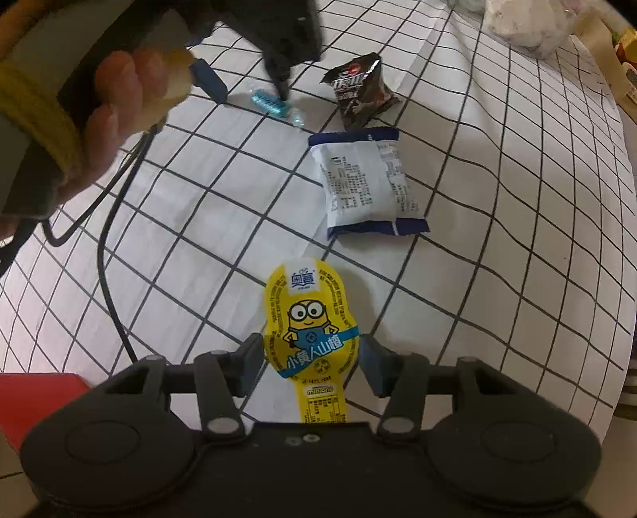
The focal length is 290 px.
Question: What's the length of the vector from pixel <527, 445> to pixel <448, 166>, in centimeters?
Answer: roughly 20.4 centimeters

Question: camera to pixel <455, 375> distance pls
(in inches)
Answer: roughly 3.1 inches

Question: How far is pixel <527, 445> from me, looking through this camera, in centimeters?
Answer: roughly 4.1 centimeters

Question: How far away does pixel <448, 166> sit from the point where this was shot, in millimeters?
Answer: roughly 198 millimeters

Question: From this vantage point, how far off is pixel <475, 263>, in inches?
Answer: roughly 7.1 inches

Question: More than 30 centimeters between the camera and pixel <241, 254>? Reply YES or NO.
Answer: NO

